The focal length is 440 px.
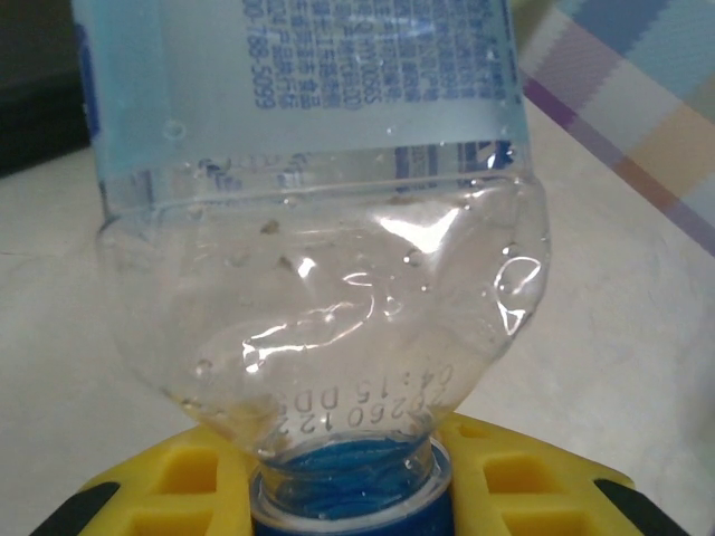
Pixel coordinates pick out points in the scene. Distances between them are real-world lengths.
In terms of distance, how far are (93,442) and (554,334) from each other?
13.77 inches

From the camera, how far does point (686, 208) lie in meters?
0.566

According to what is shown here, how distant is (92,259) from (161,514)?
29.9 centimetres

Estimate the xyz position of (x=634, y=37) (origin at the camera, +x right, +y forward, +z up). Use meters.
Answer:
(0.348, 0.534, 0.286)

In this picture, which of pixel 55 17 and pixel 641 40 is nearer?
pixel 55 17

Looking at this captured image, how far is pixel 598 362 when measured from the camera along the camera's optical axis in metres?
0.372

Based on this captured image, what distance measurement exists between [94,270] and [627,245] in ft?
1.655

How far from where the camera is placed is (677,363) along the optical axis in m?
0.394

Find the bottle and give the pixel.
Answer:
(324,223)

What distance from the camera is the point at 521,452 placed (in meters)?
0.069

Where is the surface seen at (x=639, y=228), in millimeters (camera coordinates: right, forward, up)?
(325, 490, 46)

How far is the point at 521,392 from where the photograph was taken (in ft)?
1.105

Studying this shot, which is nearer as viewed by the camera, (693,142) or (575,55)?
(693,142)

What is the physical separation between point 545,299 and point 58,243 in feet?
1.295

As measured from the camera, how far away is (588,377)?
0.360m

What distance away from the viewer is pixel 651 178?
1.908ft

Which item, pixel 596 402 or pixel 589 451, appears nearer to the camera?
pixel 589 451

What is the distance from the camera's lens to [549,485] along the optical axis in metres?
0.062
